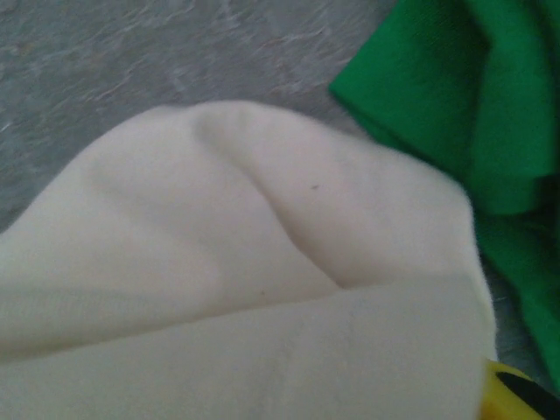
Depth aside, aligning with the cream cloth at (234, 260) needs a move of 1.4 centimetres left and 1.7 centimetres up.
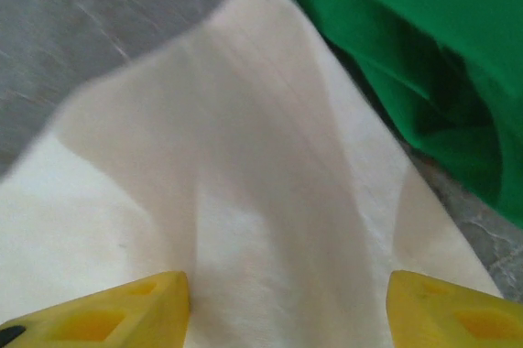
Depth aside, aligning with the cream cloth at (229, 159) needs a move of 1.7 centimetres left and 2.5 centimetres up.
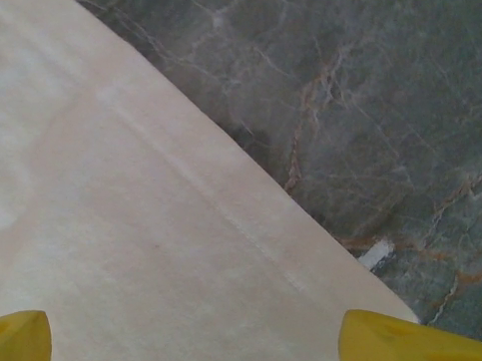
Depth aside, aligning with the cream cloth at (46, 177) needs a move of 5.2 centimetres left and 1.4 centimetres up.
